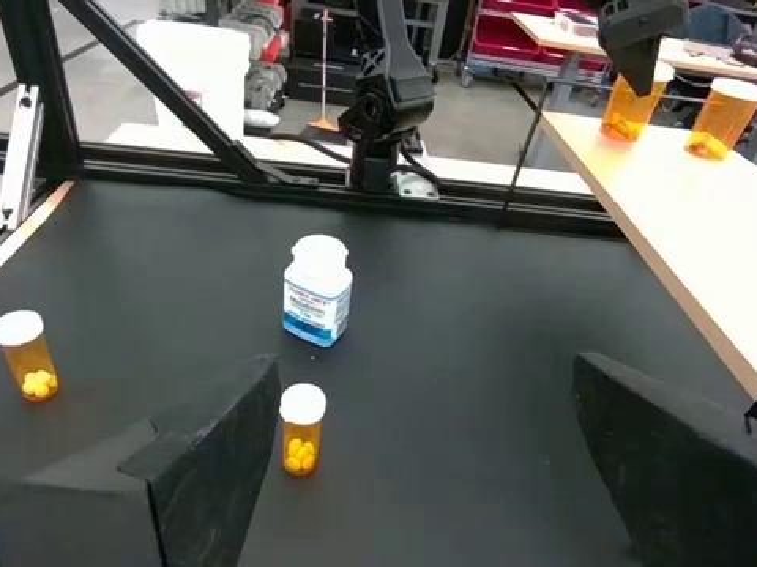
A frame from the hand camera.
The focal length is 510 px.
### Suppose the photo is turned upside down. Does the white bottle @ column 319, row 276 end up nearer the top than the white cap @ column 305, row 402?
no

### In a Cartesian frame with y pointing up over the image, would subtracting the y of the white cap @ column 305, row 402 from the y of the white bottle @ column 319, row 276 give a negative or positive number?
positive

